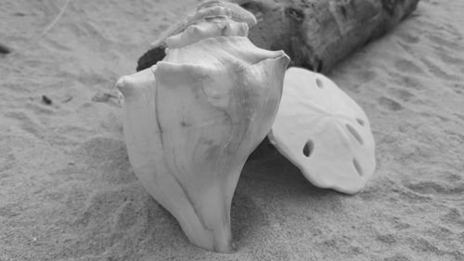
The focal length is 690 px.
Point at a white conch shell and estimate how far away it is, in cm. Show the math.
Position in the image: (200, 124)
Opposite edges: (186, 234), (225, 17)
Size in pixels = sqrt((225 - 186)^2 + (234 - 17)^2) = 220 px
Physical size: about 13.8 cm
Depth = focal length * physical size / size in pixels = 690 * 13.8 / 220 = 43.3 cm
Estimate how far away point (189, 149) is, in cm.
42.5
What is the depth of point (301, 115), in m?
0.538
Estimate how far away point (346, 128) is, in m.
0.556
